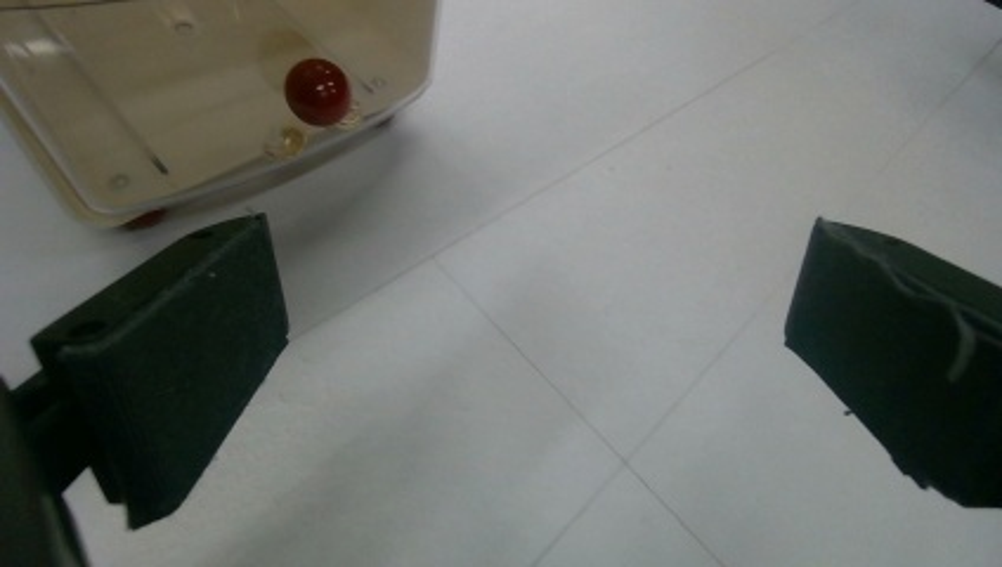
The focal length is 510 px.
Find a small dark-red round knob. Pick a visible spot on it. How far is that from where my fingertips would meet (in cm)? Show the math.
Where the fingertips would meet: pixel (523, 261), depth: about 10.8 cm
Small dark-red round knob: pixel (317, 88), depth: about 13.4 cm
Forward = object depth - fingertip depth = 13.4 - 10.8 = 2.6 cm
Right of the fingertips: about -5.3 cm
Down from the fingertips: about -4.6 cm
Distance = sqrt(forward^2 + right^2 + down^2) = sqrt(2.6^2 + (-5.3)^2 + (-4.6)^2) = 7.5 cm
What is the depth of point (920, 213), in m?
0.255
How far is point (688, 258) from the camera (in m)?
0.207
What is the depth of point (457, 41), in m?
0.256
